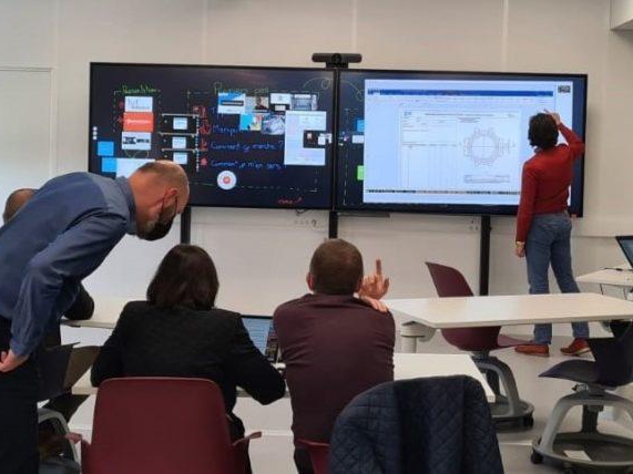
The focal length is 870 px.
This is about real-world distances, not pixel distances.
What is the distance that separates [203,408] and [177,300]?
16.1 inches

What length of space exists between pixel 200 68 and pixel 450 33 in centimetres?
199

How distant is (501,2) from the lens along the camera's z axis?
683 cm

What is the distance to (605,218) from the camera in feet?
22.6

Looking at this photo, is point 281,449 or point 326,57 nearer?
point 281,449

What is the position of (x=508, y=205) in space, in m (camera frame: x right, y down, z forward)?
(1.47, -0.24, 6.61)

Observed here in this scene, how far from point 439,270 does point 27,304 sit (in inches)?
110

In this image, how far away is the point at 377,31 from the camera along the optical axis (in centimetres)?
688

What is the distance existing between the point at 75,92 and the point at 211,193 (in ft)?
4.68

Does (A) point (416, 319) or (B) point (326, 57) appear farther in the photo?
(B) point (326, 57)

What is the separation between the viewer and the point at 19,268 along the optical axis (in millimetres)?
2329

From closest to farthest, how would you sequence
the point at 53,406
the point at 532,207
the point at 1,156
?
1. the point at 53,406
2. the point at 532,207
3. the point at 1,156

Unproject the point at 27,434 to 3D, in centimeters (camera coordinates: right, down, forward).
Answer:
(-79, 54, 241)

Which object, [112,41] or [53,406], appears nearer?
[53,406]

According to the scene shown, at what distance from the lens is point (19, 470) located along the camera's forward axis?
240 centimetres

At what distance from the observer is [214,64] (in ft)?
22.4

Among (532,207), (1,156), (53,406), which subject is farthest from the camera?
(1,156)

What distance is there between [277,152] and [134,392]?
4.59 meters

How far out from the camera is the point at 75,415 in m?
4.49

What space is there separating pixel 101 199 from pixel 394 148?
177 inches

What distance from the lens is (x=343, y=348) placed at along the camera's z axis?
2.41 metres

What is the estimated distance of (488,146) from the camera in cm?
662

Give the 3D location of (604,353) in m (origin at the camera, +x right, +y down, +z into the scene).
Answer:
(1.21, 0.49, 3.63)
